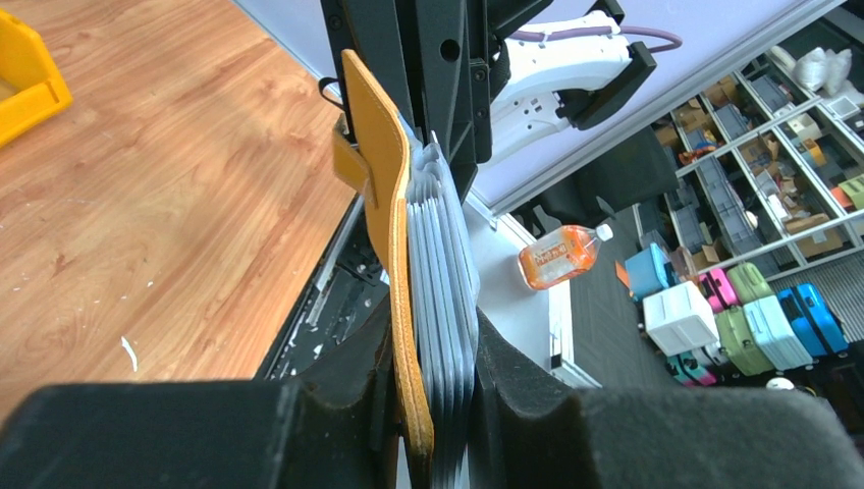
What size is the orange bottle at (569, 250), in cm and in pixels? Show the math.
Real span ≈ 20.2 cm
Edges: (522, 272), (612, 231)
Apparent span = √((612 - 522)² + (272 - 231)²) = 99 px
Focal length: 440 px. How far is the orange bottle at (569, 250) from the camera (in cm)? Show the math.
Distance = focal length · real span / apparent span = 440 · 20.2 / 99 = 89.8 cm
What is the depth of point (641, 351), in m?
3.627
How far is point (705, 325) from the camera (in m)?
3.532
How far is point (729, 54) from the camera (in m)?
0.702
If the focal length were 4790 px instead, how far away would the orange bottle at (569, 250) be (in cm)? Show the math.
Distance = focal length · real span / apparent span = 4790 · 20.2 / 99 = 977.4 cm
